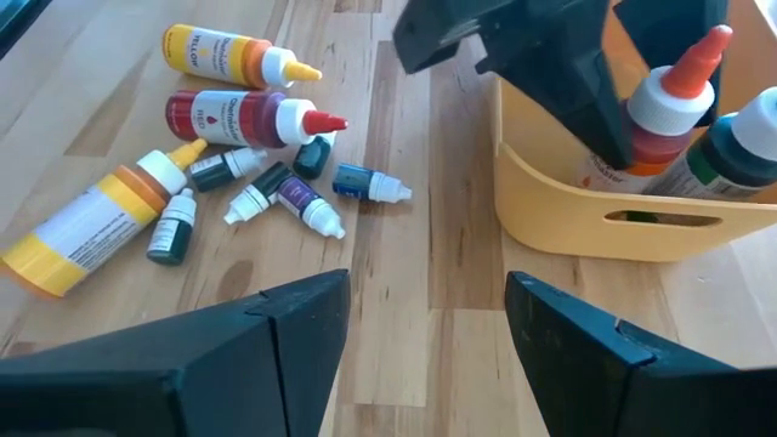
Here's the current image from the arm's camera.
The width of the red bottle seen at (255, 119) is 1.3 inches.
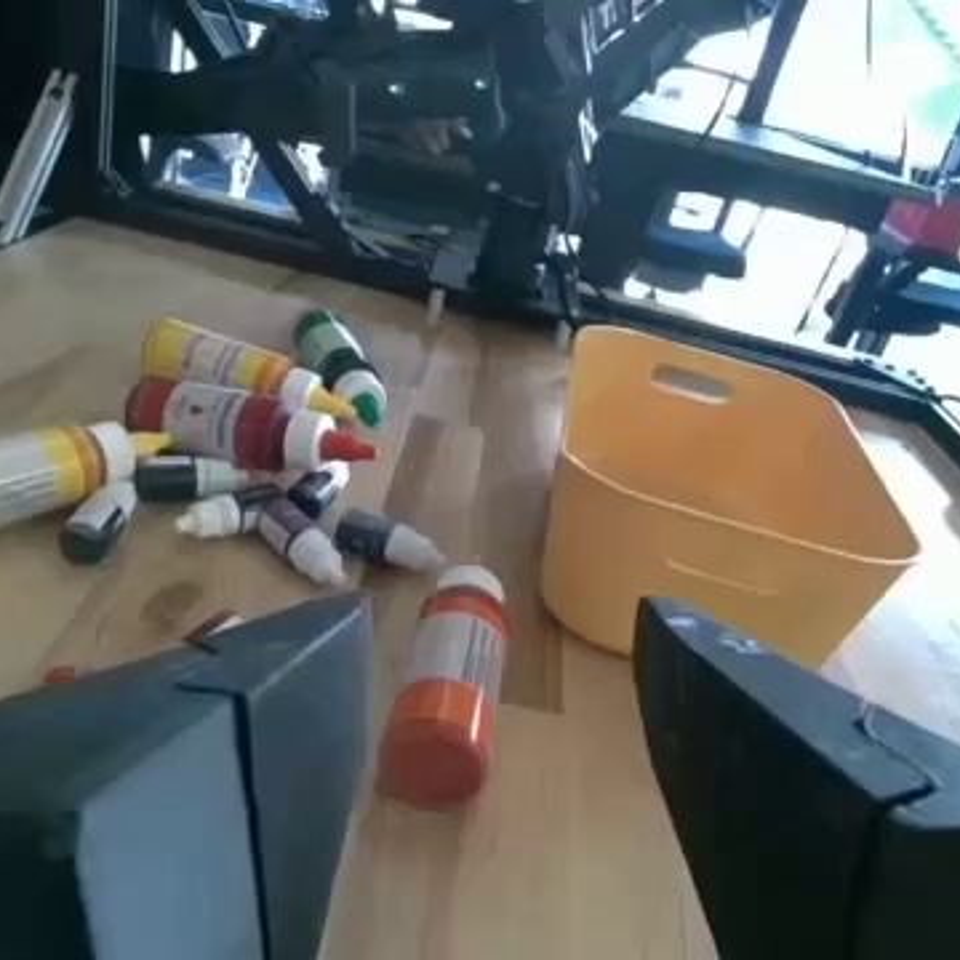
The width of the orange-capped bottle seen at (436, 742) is 1.2 inches.
